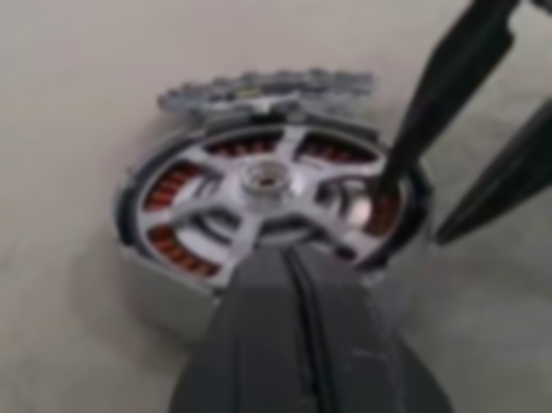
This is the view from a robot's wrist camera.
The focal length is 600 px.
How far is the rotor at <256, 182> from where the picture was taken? roughly 179 millimeters
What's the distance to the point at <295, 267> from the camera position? roughly 85 millimeters
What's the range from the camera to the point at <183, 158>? roughly 191 millimeters
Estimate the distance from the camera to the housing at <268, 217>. roughly 169 millimeters
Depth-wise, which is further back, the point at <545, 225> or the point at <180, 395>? the point at <545, 225>
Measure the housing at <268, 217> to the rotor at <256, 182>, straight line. roughly 15 millimeters
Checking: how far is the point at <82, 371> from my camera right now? roughly 159 millimeters
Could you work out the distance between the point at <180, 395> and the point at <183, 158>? roughly 133 millimeters
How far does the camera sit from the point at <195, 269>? roughly 157 millimeters
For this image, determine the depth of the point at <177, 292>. roughly 152 millimeters
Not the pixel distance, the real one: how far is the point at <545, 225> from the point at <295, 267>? roughly 139 millimeters
